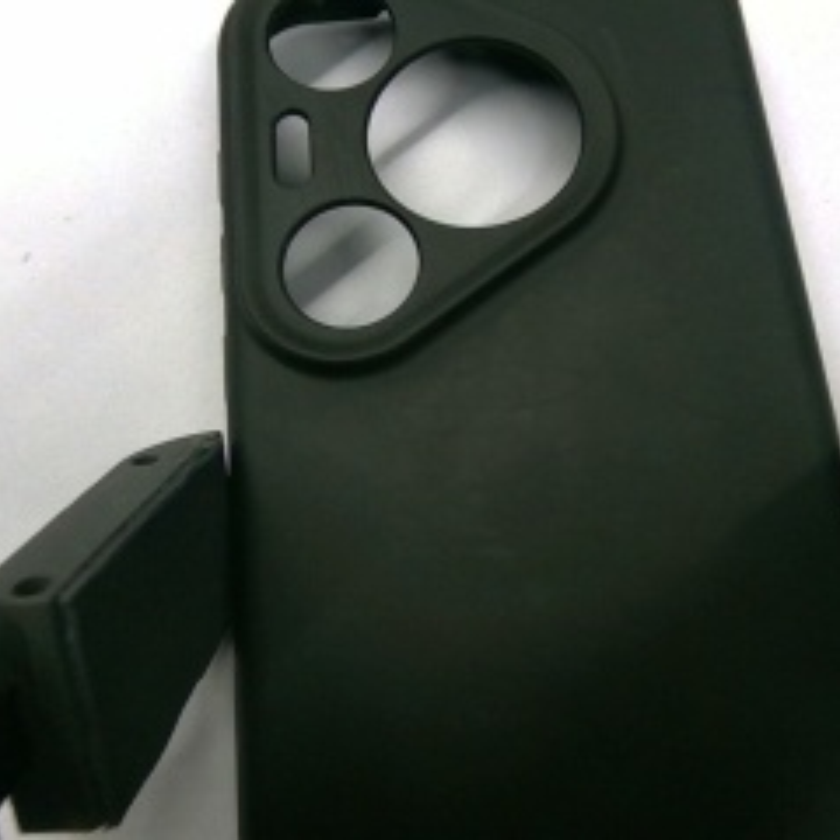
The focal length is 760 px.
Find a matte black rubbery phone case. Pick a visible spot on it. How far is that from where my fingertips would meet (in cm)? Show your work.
Where the fingertips would meet: pixel (544, 471), depth ≈ 11.4 cm
Matte black rubbery phone case: pixel (558, 649), depth ≈ 8.2 cm
Ahead = object depth − fingertip depth = 8.2 − 11.4 = -3.2 cm
Right of the fingertips ≈ -0.1 cm
Down from the fingertips ≈ 1.7 cm
Straight-line distance = √(ahead² + right² + down²) = √((-3.2)² + (-0.1)² + 1.7²) = 3.6 cm
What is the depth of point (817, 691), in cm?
8.1
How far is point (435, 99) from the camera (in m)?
0.105
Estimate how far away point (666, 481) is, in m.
0.086
